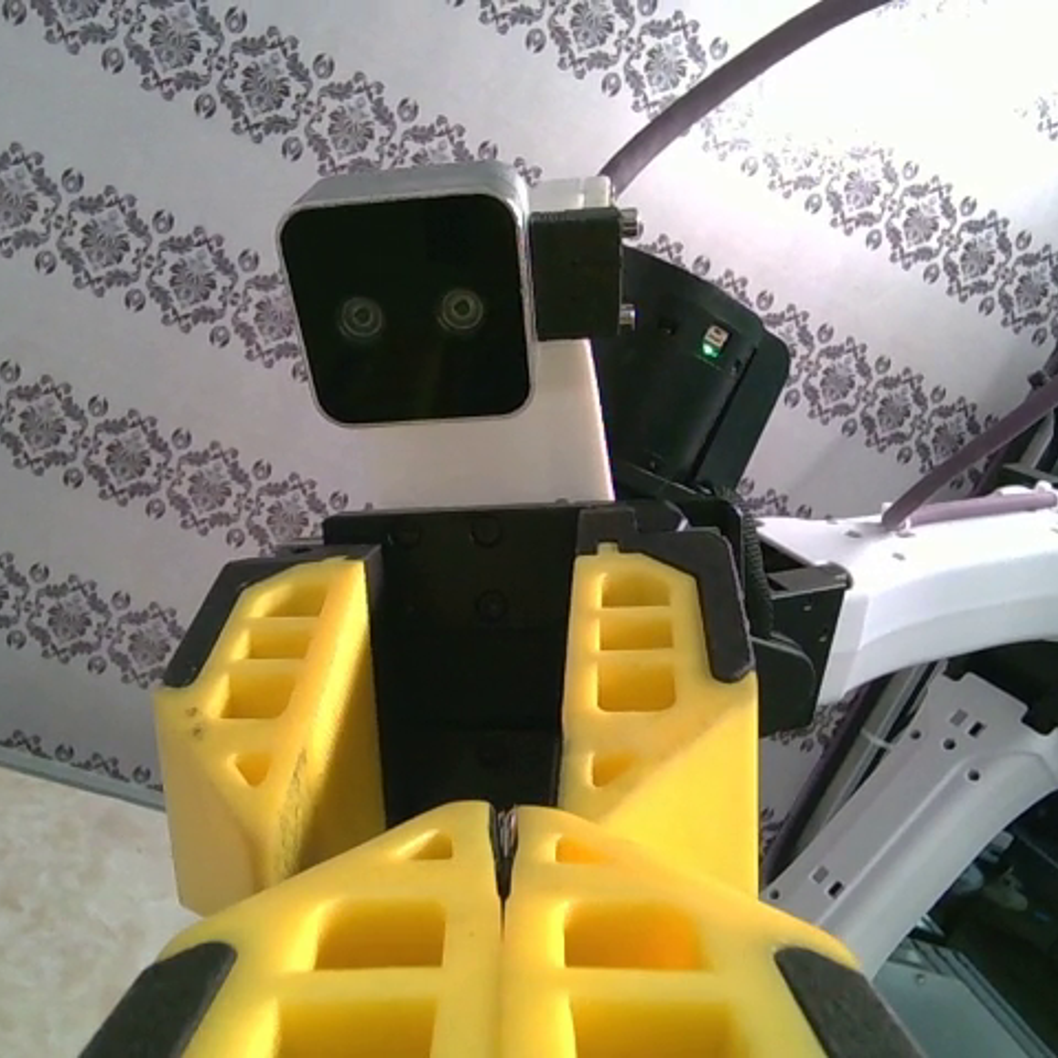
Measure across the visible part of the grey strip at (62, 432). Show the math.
Physical size ≈ 6.0 cm
Endpoints: (46, 474), (76, 396)
Size in pixels = √((76 - 46)² + (474 - 396)²) = 84 px
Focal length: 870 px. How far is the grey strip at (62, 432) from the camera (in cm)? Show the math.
Distance from the camera = focal length × physical size / size in pixels = 870 × 6.0 / 84 = 62.1 cm
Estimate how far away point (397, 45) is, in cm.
56.9
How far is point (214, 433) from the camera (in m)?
0.622
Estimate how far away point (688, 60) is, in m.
0.604
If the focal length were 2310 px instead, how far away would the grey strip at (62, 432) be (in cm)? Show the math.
Distance from the camera = focal length × physical size / size in pixels = 2310 × 6.0 / 84 = 165.0 cm
